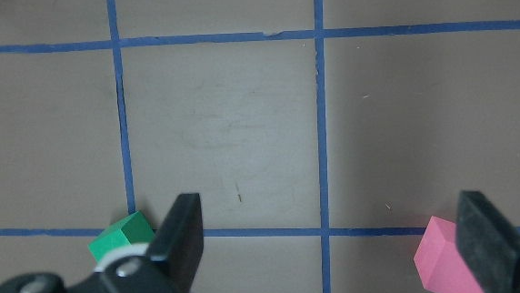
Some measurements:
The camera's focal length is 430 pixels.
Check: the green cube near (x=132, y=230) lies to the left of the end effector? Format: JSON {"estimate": true}
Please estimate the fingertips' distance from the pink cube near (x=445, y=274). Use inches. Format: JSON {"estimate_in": 13.9}
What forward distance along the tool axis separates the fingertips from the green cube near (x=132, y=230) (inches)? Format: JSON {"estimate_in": 12.1}
